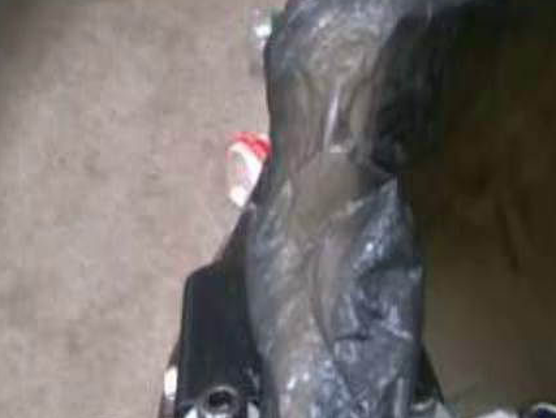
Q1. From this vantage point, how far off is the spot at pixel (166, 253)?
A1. Approx. 79.0 centimetres

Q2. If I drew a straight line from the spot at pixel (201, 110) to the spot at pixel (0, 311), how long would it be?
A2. Approx. 35.3 centimetres

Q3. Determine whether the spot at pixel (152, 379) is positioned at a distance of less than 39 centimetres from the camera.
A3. No

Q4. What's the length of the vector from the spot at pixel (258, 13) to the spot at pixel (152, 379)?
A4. Approx. 53.6 centimetres

